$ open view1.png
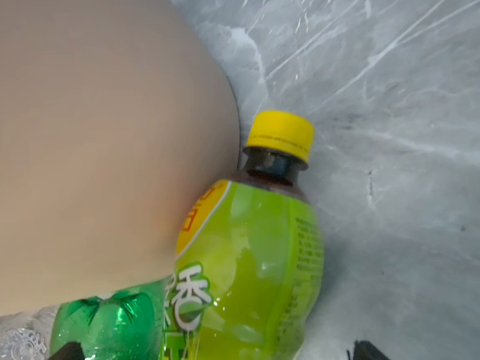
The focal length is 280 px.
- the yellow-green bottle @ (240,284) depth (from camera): 10.4 centimetres
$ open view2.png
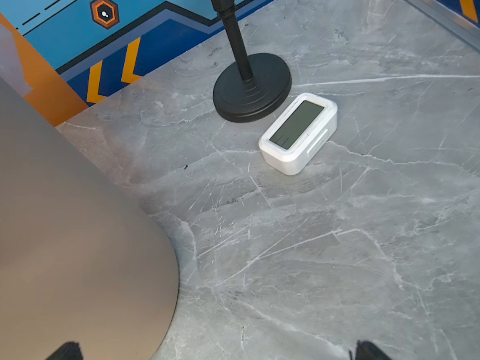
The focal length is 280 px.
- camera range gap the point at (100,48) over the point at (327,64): 9.2 centimetres
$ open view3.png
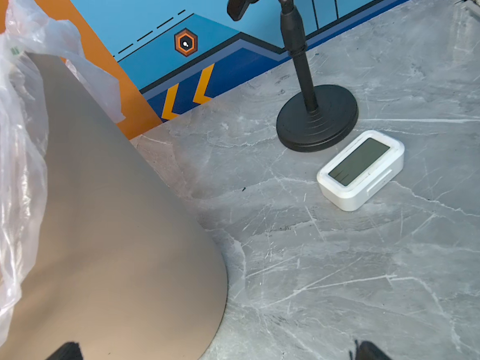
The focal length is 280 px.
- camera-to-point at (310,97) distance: 39.5 centimetres
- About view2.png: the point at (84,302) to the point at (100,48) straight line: 46.0 centimetres
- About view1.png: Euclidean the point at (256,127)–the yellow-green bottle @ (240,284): 6.8 centimetres
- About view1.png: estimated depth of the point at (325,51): 17.6 centimetres
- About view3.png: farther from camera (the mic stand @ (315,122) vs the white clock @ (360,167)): The mic stand
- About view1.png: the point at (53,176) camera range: 8.0 centimetres
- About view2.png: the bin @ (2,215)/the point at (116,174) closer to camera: The bin @ (2,215)
